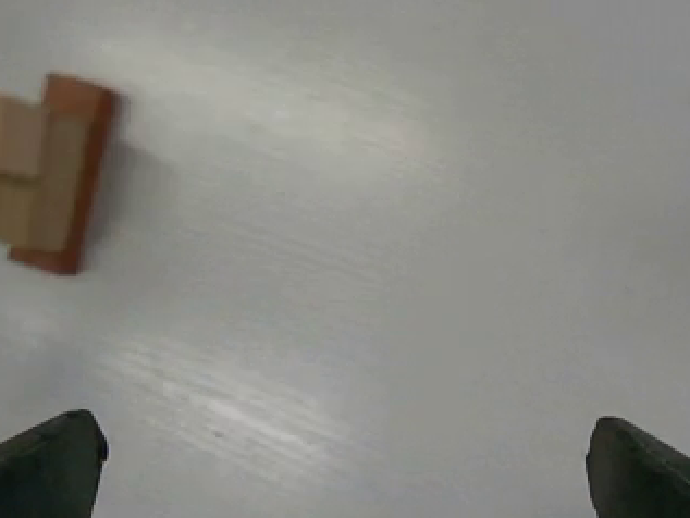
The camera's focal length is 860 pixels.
### Does point <532, 301> lie beyond 50 cm of the camera? Answer yes or no.
no

### Does point <636, 94> lie beyond 80 cm of the camera? Answer yes or no.
no

### Does point <64, 323> lie beyond 28 cm of the camera? Answer yes or no.
yes

### Does point <590, 358> lie beyond 80 cm of the camera? Answer yes or no.
no

### Does point <262, 127> lie beyond 20 cm of the camera? Answer yes or no.
yes

